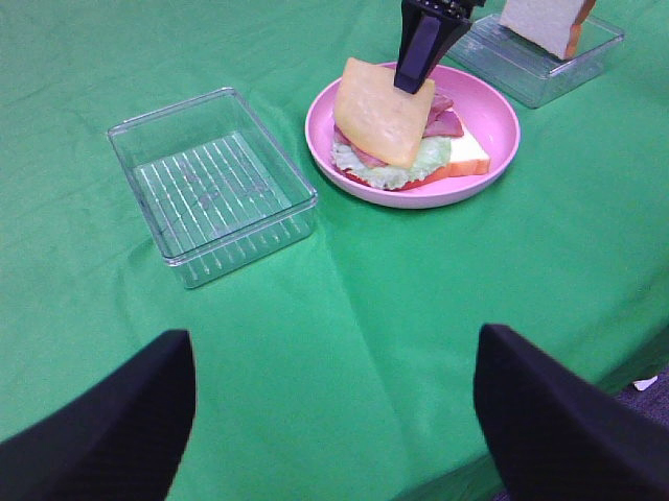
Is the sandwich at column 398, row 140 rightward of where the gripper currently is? yes
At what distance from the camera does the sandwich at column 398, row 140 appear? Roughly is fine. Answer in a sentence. The image puts the sandwich at column 398, row 140 at a depth of 47 centimeters.
